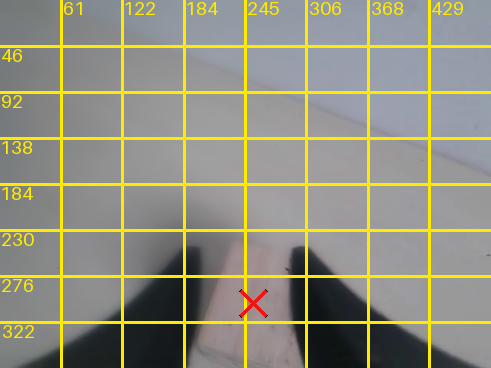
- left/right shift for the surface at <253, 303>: 0.006 m to the right.
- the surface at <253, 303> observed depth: 0.206 m.
